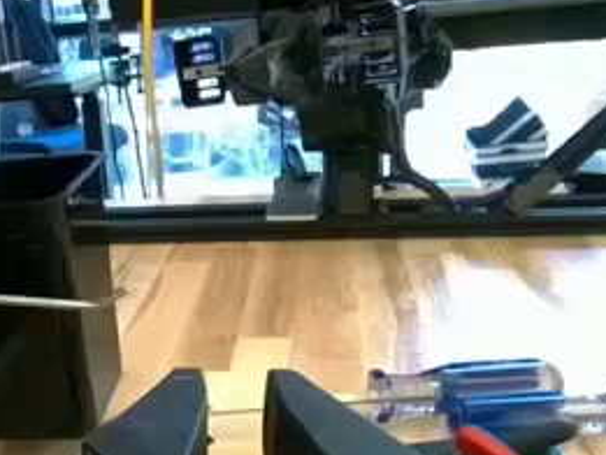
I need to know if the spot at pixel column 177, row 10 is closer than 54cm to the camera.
No.
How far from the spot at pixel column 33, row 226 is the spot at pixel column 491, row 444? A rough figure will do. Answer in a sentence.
The distance of the spot at pixel column 491, row 444 from the spot at pixel column 33, row 226 is about 22cm.
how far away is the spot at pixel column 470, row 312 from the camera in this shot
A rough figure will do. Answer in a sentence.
The distance from the camera to the spot at pixel column 470, row 312 is 59cm.
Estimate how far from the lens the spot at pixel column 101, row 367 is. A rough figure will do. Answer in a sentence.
In this image, the depth of the spot at pixel column 101, row 367 is roughly 39cm.
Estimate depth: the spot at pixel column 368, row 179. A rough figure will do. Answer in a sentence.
The spot at pixel column 368, row 179 lies at roughly 76cm from the camera.
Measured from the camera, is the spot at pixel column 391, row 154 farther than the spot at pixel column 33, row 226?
Yes.
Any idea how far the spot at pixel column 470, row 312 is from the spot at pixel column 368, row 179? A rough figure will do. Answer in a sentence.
Going straight from the spot at pixel column 470, row 312 to the spot at pixel column 368, row 179 covers 21cm.
